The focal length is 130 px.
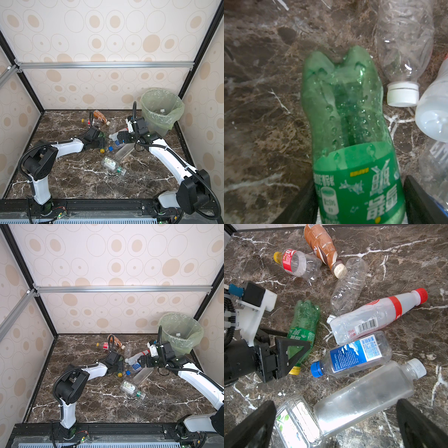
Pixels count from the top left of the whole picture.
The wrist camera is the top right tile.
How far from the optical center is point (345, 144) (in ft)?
0.23

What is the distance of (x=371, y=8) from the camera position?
0.492 ft

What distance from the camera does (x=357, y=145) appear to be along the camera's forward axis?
6.9cm

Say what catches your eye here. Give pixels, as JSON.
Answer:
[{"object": "green bottle", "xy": [348, 116]}]

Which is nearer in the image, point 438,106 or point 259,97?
point 438,106

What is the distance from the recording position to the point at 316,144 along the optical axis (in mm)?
81

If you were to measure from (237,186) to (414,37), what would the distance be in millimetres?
192

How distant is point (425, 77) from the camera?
15.0 centimetres

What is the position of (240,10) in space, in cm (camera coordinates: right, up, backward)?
(-8.2, 8.4, -13.1)

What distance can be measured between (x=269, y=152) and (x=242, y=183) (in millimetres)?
26

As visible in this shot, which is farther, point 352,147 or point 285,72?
point 285,72

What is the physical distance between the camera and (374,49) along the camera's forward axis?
14.4 cm

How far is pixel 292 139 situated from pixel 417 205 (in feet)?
0.35

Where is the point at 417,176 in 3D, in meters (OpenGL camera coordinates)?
(0.096, -0.071, -0.131)

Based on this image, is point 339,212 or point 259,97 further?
point 259,97

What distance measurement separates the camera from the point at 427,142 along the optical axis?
0.454 ft

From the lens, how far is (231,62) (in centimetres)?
12.5

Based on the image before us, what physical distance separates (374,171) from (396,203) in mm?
24
